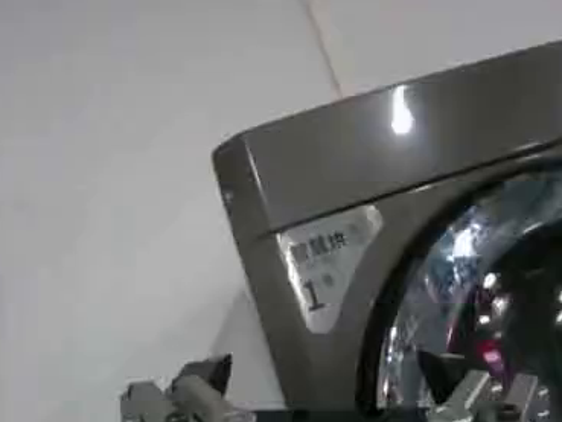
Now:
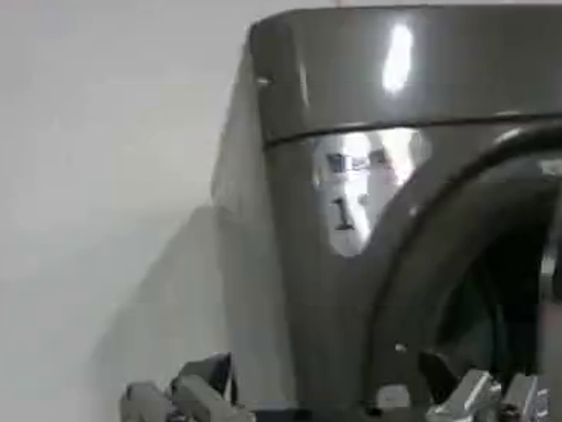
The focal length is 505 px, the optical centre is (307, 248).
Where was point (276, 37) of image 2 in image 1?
[233, 157]
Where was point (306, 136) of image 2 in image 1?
[271, 234]
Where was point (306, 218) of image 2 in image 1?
[284, 305]
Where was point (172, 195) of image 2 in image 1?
[213, 284]
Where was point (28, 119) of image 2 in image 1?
[81, 244]
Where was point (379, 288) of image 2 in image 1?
[361, 355]
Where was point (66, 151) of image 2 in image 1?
[116, 265]
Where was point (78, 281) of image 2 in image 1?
[143, 379]
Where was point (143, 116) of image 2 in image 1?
[176, 219]
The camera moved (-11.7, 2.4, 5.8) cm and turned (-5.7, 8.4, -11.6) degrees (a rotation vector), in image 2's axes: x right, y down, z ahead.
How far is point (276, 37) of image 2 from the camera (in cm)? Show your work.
Match in image 1: (233, 157)
Lens distortion: small
Without the rotation = (233, 157) rotated by (5.7, -8.4, 11.6) degrees = (179, 79)
Disparity in x = 179 − 276 = -97 px
Pixels from centre = 179 − 307 = -128 px
Depth = (focal length × move right − pixels from centre × move ahead) ÷ disparity = (505 × (-11.7) − (-128) × 5.8) ÷ (-97) = (-5908.5 − (-742.4)) ÷ (-97) = -5166.1 ÷ (-97) = 53.3 cm
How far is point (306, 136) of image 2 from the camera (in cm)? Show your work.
Match in image 1: (271, 234)
Lens distortion: small
Without the rotation = (271, 234) rotated by (5.7, -8.4, 11.6) degrees = (204, 168)
Disparity in x = 204 − 306 = -102 px
Pixels from centre = 204 − 307 = -103 px
Depth = (focal length × move right − pixels from centre × move ahead) ÷ disparity = (505 × (-11.7) − (-103) × 5.8) ÷ (-102) = (-5908.5 − (-597.4)) ÷ (-102) = -5311.1 ÷ (-102) = 52.1 cm
